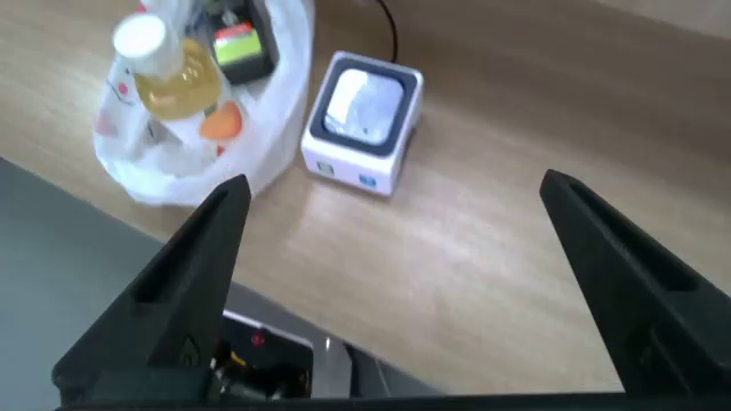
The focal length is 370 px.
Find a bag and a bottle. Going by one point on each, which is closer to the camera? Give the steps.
Bag: pixel (168, 175), depth ≈ 32.9 cm
Bottle: pixel (184, 89), depth ≈ 27.9 cm
Compare the depths: 27.9 < 32.9
Answer: bottle
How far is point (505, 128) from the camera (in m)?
0.429
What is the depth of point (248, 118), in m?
0.353
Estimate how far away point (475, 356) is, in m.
0.355
